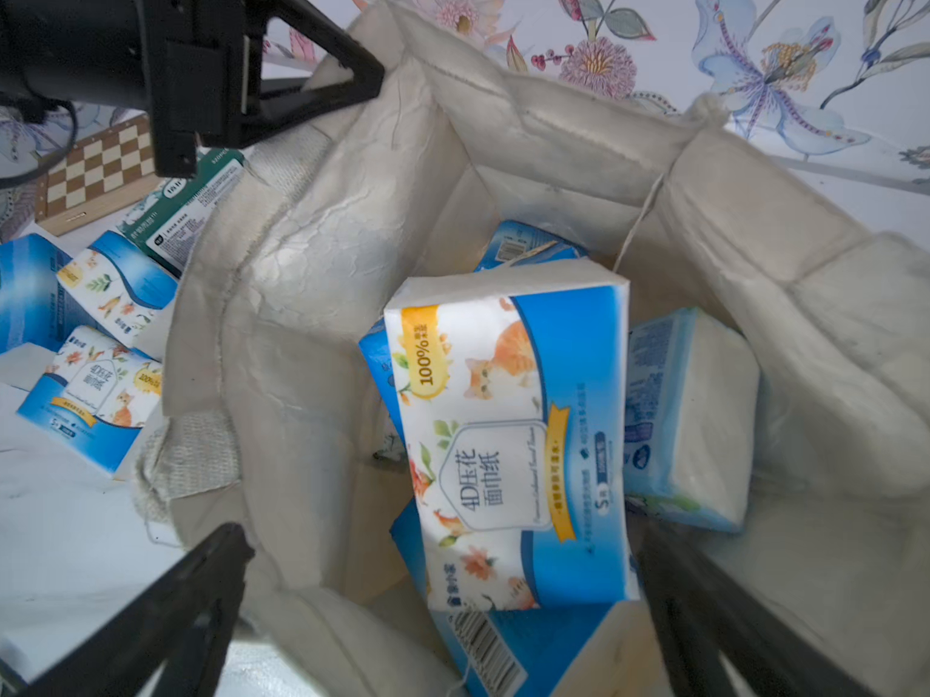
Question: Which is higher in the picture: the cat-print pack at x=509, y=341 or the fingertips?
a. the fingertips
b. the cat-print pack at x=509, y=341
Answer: b

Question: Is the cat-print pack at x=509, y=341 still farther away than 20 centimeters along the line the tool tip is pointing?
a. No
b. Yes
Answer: a

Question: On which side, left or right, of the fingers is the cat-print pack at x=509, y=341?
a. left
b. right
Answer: b

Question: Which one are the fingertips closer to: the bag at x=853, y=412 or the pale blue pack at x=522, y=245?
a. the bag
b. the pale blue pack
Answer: a

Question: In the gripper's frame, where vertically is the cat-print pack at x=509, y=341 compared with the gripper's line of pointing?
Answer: up: 1.4 centimeters

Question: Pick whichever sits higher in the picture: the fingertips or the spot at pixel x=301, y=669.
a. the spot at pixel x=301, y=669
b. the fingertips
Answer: b

